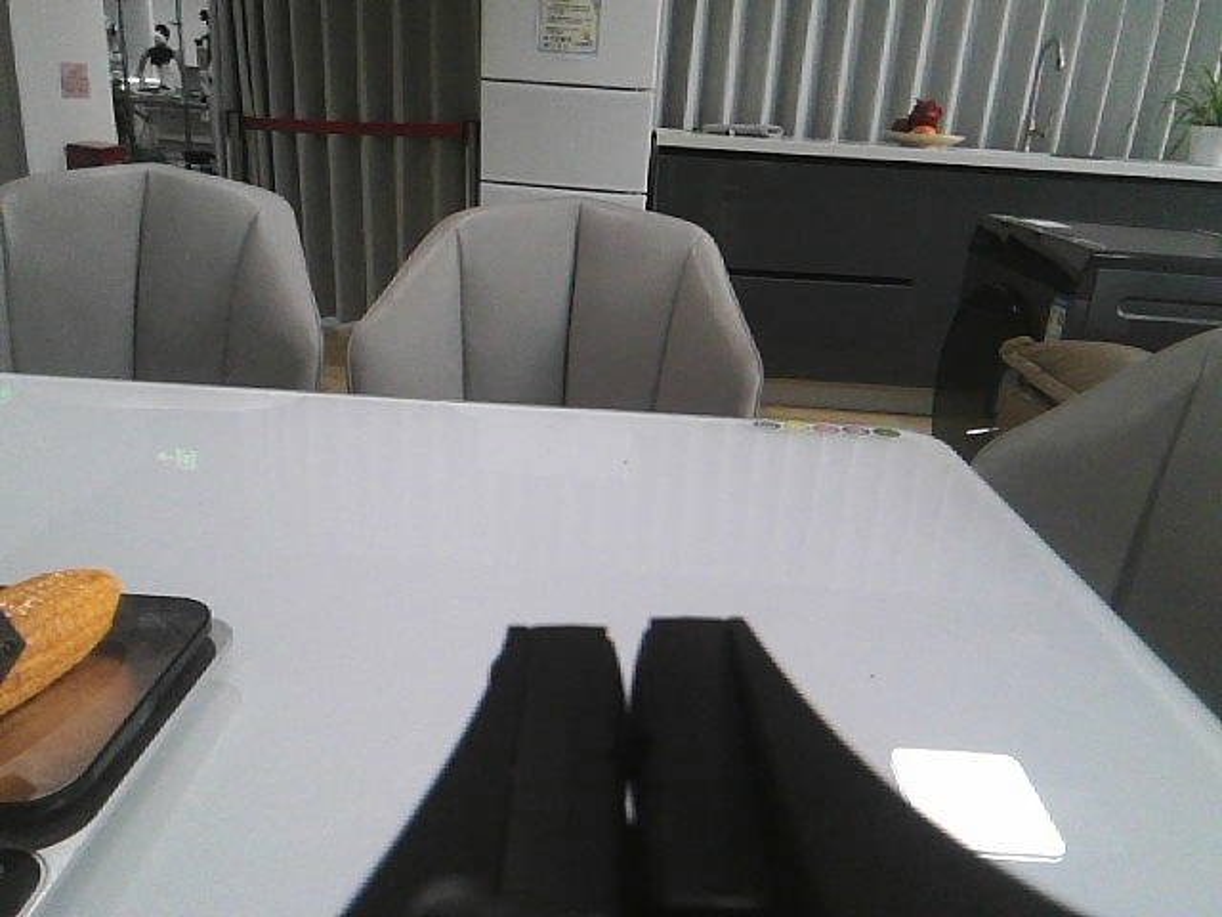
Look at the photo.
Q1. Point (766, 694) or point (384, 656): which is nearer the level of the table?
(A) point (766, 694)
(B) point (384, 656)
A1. B

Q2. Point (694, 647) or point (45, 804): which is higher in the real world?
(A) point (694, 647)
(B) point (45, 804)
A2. A

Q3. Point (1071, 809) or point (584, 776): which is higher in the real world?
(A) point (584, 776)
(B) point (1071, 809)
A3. A

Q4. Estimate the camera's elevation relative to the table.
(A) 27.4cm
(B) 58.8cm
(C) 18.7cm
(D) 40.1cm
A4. A

